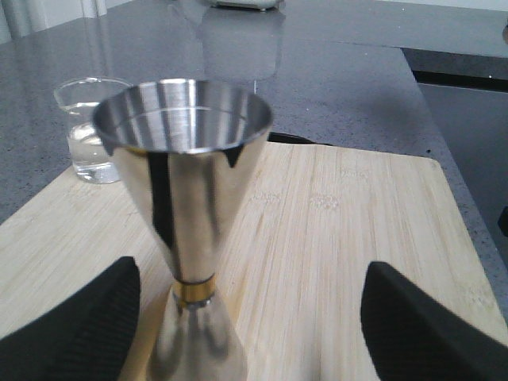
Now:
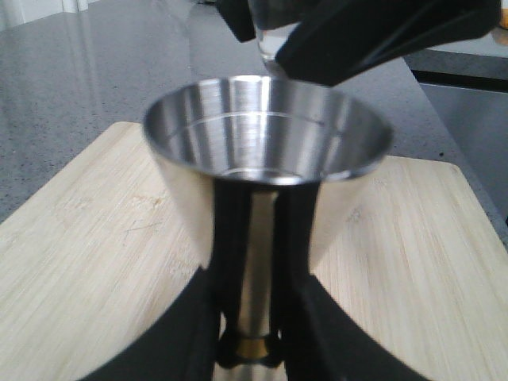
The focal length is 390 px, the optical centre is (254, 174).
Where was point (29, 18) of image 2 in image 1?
[52, 23]
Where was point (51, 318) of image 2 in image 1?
[61, 283]
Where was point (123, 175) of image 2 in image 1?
hidden
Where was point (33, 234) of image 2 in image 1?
[49, 215]
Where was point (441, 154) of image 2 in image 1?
[428, 151]
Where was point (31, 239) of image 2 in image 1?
[47, 219]
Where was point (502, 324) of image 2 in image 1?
[453, 298]
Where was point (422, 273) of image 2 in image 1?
[387, 254]
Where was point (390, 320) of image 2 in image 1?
[351, 291]
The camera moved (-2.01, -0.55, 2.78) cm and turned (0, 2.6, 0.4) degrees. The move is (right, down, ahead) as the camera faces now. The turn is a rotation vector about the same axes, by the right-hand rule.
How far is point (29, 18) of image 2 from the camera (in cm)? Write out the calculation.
Match in image 1: (52, 23)
Lens distortion: small
Without the rotation = (52, 23) rotated by (0, -2.6, -0.4) degrees = (28, 21)
Parallax in y = 21 - 18 = 3 px, too small to triangulate
Depth ≈ 67.6 cm
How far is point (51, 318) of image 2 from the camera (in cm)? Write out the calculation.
Match in image 1: (61, 283)
Lens distortion: small
Without the rotation = (61, 283) rotated by (0, -2.6, -0.4) degrees = (39, 287)
Parallax in y = 287 - 318 = -31 px
Pixels from centre = 287 - 174 = 113 px
Depth = (focal length * move down - pixels from centre * move ahead) / parallax = (390 * (-0.55) - 113 * 2.78) / (-31) = (-214.5 - 314.14) / (-31) = -528.64 / (-31) = 17.1 cm
